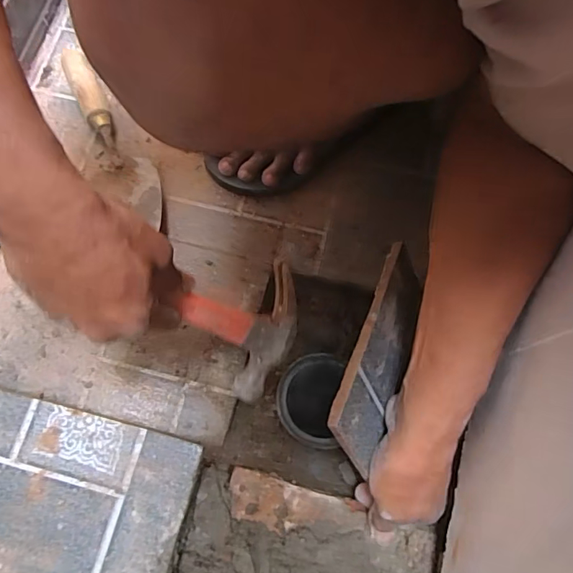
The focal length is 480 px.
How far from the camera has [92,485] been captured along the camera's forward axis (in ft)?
1.340

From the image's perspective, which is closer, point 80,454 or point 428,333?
point 428,333

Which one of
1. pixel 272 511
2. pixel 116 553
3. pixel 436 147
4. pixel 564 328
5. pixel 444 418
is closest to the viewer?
pixel 564 328

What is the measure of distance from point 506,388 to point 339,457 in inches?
8.53

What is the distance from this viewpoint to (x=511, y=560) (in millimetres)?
274

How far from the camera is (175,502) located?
404 millimetres

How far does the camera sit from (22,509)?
40.1cm

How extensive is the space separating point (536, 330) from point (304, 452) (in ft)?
0.920

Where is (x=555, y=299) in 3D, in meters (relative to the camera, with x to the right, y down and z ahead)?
(0.167, 0.008, 0.299)

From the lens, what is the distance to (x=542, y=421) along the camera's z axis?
0.917 ft

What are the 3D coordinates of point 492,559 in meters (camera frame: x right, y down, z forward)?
(0.126, 0.166, 0.294)

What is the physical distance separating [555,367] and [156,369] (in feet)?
1.252

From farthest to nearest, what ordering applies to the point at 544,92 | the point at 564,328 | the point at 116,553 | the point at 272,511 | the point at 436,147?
the point at 436,147, the point at 272,511, the point at 116,553, the point at 564,328, the point at 544,92

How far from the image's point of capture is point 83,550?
1.296 ft

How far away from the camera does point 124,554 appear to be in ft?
1.291

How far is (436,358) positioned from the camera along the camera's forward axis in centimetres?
34.4

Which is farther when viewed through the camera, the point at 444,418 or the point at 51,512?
the point at 51,512

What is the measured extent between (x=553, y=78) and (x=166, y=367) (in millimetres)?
427

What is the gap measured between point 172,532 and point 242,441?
127 millimetres

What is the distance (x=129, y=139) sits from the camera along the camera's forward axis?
0.593 m

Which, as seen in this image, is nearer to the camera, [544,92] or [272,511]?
[544,92]

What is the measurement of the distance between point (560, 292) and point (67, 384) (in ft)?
1.532

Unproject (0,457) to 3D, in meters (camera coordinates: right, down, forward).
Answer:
(-0.245, 0.147, 0.413)
